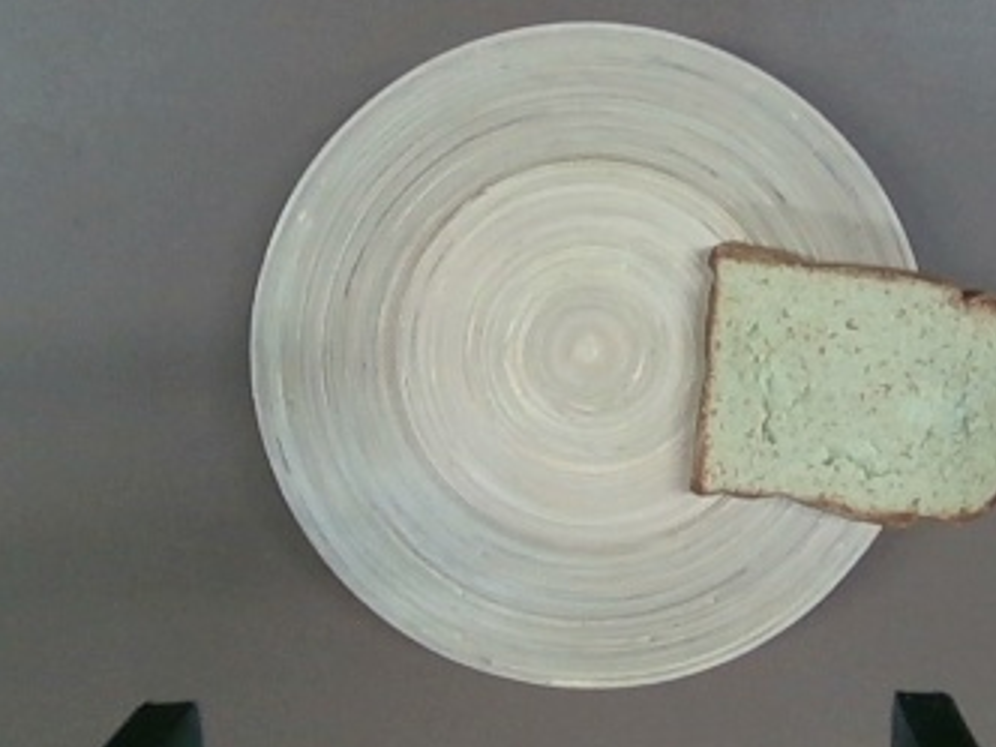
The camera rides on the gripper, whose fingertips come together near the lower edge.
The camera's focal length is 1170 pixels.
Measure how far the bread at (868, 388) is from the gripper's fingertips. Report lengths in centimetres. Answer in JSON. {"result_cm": 36}
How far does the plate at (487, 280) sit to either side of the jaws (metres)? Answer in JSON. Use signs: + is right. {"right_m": -0.06}
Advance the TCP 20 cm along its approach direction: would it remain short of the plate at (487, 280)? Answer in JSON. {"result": true}
